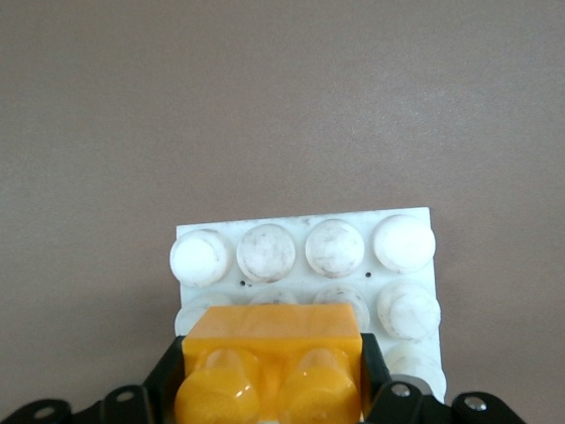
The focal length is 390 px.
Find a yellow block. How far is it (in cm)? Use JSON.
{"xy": [264, 362], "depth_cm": 13.3}
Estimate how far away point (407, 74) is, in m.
0.201
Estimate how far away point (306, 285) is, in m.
0.200
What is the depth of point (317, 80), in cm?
20.3
